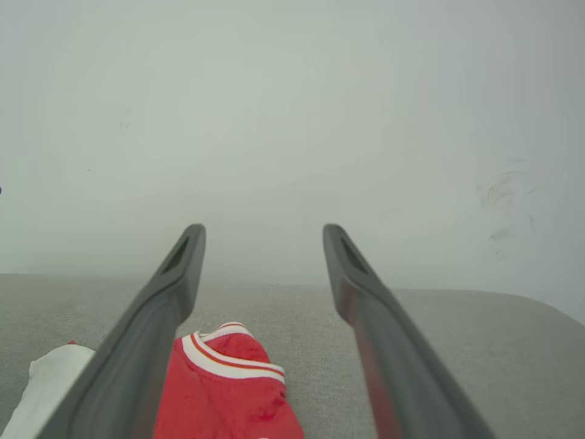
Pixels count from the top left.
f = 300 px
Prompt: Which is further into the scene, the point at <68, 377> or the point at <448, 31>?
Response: The point at <448, 31>.

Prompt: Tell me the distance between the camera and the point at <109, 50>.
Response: 53.3 centimetres.

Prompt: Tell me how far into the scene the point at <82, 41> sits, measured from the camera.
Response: 52.9 centimetres.

